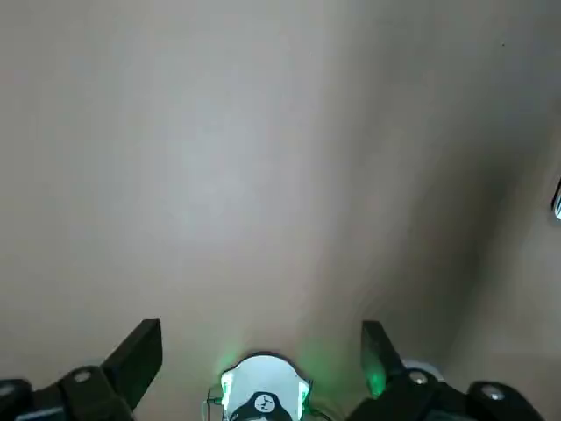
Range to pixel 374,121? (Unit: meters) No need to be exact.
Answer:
0.56
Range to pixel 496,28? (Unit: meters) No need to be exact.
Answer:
0.52
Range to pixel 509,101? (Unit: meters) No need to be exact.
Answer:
0.55
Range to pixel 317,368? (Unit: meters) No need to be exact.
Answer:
0.72
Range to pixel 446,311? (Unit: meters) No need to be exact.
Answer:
0.67
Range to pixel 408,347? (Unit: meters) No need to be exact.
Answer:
0.70
